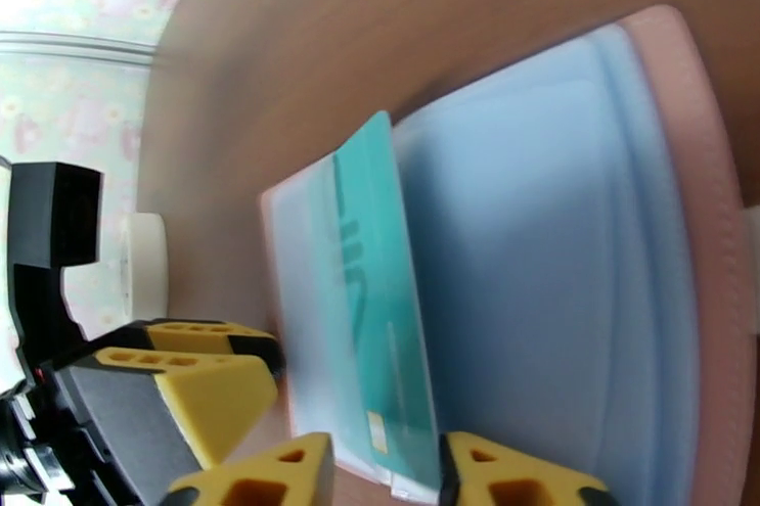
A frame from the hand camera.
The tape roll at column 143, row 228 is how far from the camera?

33.4 cm

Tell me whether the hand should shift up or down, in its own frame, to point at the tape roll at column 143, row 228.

down

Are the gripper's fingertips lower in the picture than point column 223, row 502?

no

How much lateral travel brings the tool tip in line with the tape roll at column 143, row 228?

23.3 cm left

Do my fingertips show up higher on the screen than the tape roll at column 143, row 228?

no

